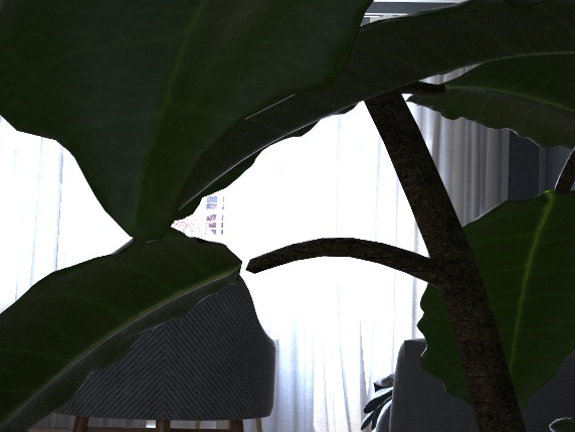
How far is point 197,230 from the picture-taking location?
20.6 feet

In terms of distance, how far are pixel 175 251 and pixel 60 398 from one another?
0.30 ft

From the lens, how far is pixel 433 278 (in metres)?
0.32

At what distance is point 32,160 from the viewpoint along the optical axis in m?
6.12

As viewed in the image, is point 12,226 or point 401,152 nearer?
point 401,152

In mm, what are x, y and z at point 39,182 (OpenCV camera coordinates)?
(-1631, -213, 6050)

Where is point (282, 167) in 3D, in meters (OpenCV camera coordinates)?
(-0.03, -0.31, 5.84)

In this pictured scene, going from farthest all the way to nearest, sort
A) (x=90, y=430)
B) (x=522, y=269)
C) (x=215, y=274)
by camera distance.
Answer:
(x=90, y=430) > (x=522, y=269) > (x=215, y=274)

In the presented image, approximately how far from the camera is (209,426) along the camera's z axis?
19.1 ft

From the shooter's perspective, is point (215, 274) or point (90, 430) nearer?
point (215, 274)

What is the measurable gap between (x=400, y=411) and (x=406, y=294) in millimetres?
3243

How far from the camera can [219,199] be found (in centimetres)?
631

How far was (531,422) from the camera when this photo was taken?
232 centimetres

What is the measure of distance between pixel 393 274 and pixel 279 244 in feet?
2.48

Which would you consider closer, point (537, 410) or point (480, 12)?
point (480, 12)

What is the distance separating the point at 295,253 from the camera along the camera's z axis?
314mm

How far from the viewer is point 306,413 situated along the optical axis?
5542 mm

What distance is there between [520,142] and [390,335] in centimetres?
156

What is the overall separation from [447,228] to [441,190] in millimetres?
15

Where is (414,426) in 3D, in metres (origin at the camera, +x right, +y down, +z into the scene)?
(0.35, 0.58, 2.40)

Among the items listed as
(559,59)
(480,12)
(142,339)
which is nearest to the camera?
(480,12)

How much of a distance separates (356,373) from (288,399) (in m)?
0.46

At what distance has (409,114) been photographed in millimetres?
333
